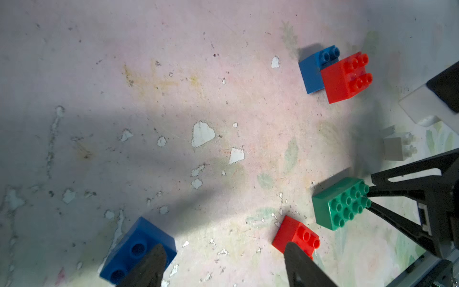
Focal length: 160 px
- the joined blue brick seen at (x=324, y=58) left or right of hand: right
- shift to point the jaws at the red lego brick seen at (x=346, y=78) (cm; count right and up as positive): [10.5, 8.0]
- tool tip to the joined blue brick seen at (x=324, y=58) along axis (cm): 11.2
- forward reach from fingertips to the red lego brick seen at (x=346, y=78) (cm): 8.8
